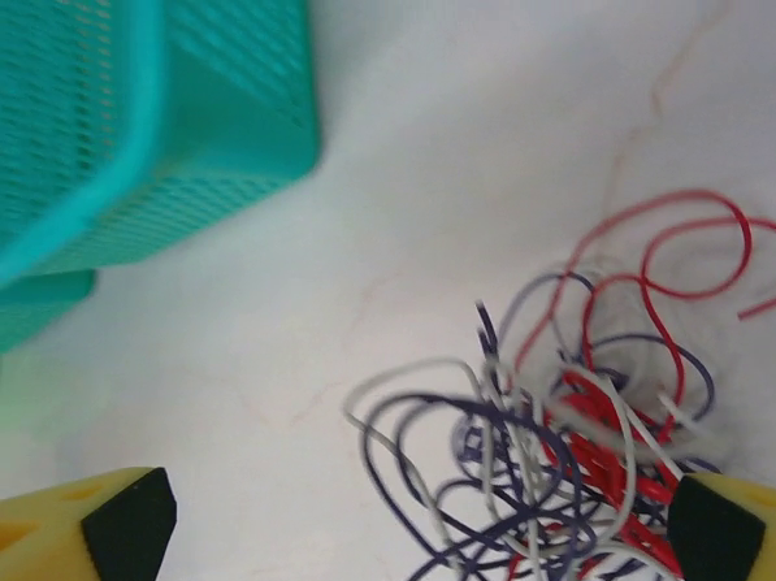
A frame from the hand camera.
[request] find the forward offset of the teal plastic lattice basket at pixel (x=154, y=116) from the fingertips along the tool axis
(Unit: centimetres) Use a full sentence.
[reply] In the pointing direction, the distance still to close between the jaws and the teal plastic lattice basket at pixel (x=154, y=116) is 10 cm.
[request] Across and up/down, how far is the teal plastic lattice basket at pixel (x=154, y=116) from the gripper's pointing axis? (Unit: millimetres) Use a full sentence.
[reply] To line the gripper up with the teal plastic lattice basket at pixel (x=154, y=116) in its own frame, it should move 83 mm left and 56 mm up.
